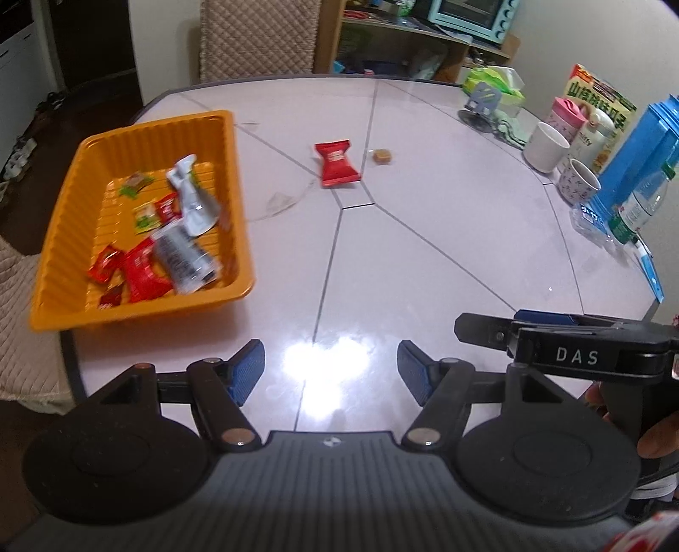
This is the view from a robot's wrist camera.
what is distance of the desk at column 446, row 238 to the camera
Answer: About 15.3 inches.
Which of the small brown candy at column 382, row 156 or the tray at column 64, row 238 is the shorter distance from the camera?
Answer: The tray.
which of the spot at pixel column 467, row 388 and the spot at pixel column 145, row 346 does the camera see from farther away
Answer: The spot at pixel column 145, row 346.
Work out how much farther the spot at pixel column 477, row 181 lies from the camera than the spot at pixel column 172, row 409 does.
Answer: About 9.4 inches.
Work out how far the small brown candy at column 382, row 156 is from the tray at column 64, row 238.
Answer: About 16.9 inches.
